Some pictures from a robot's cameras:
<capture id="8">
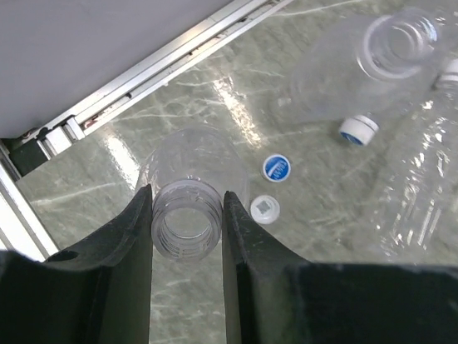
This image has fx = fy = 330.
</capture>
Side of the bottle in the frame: right.
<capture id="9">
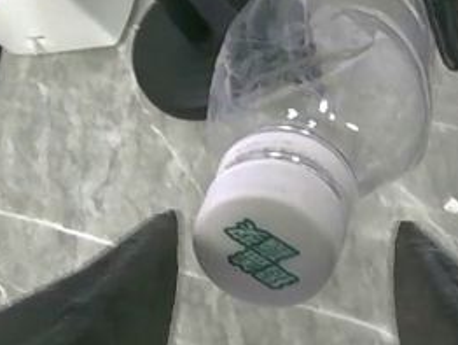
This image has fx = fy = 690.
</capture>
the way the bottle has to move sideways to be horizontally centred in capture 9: left.
